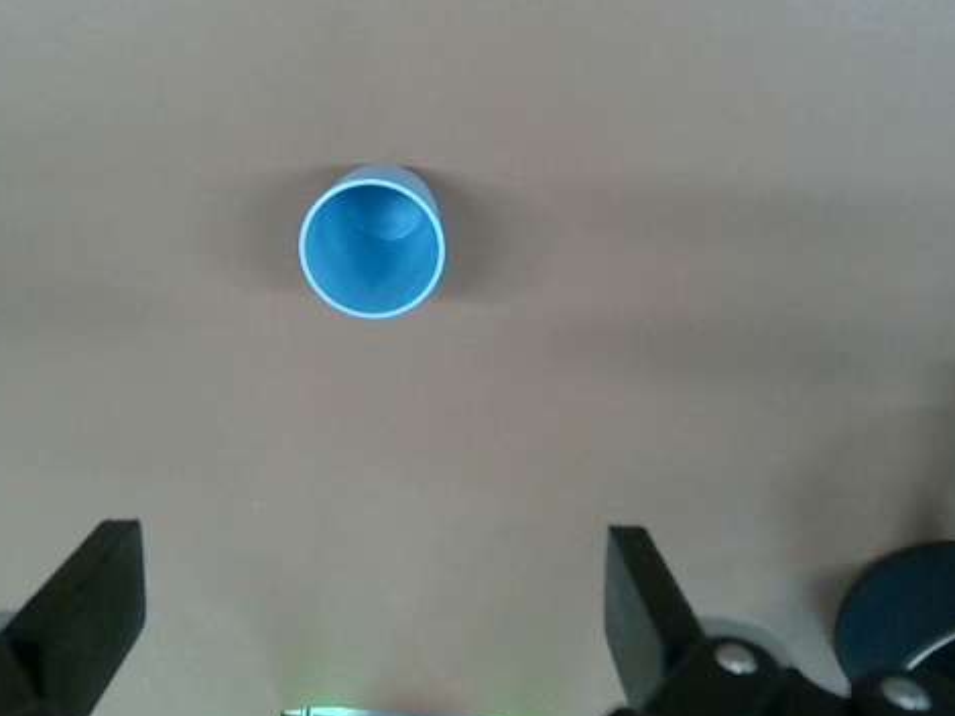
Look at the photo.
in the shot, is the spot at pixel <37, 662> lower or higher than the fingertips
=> In the shot, the spot at pixel <37, 662> appears lower than the fingertips.
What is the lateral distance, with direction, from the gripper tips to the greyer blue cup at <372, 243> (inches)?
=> For the greyer blue cup at <372, 243>: 1.0 in left.
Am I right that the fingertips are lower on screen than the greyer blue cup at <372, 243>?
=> Yes.
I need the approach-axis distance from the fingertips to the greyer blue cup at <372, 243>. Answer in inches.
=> About 14.3 in along the axis.
